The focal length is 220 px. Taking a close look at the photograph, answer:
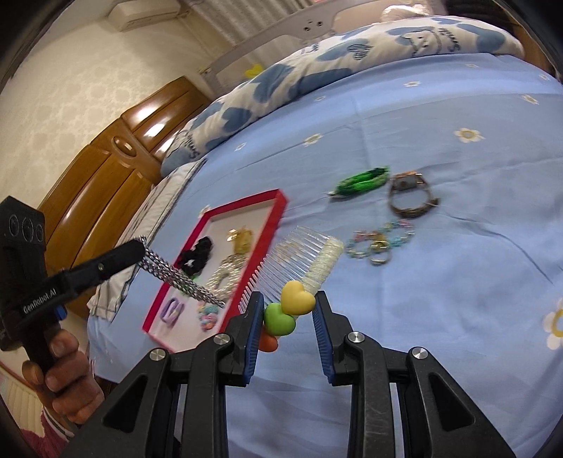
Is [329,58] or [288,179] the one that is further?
[329,58]

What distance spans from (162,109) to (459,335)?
1.698 metres

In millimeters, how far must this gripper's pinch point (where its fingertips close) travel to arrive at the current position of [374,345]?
65

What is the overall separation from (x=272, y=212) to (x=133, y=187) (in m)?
1.040

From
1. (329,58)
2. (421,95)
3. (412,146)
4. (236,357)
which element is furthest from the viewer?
(329,58)

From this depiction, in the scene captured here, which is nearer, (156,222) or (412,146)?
(412,146)

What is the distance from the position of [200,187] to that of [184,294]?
441mm

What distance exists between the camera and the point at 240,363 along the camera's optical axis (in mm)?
70

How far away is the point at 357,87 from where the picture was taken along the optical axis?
21.21 inches

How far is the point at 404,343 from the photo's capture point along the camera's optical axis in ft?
0.462

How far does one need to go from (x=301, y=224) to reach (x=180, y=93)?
1.649 metres

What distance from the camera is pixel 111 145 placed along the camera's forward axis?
0.828 metres

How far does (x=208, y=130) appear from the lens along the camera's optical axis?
0.853 meters

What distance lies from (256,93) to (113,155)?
84.1 centimetres

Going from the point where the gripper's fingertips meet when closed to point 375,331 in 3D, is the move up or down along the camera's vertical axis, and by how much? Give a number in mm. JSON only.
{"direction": "down", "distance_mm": 39}

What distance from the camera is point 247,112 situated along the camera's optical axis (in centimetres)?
79.0

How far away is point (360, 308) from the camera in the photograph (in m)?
0.184

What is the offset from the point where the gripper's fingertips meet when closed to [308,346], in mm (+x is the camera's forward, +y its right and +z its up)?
(56, 20, -60)

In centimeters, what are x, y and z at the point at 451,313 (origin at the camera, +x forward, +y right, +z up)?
(13.1, 13.4, -5.7)

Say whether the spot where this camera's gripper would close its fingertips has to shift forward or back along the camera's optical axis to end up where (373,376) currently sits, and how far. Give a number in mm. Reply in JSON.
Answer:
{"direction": "back", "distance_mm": 72}

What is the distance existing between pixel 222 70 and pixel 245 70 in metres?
0.199

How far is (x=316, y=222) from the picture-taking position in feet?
0.942

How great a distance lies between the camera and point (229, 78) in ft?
4.366

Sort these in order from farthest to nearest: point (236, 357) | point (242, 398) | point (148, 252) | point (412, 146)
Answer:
point (412, 146)
point (242, 398)
point (148, 252)
point (236, 357)

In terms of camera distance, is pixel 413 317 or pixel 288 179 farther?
pixel 288 179

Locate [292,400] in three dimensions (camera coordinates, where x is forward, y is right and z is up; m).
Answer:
(0.154, 0.006, -0.138)

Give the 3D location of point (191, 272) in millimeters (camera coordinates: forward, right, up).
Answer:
(348, -164, -52)
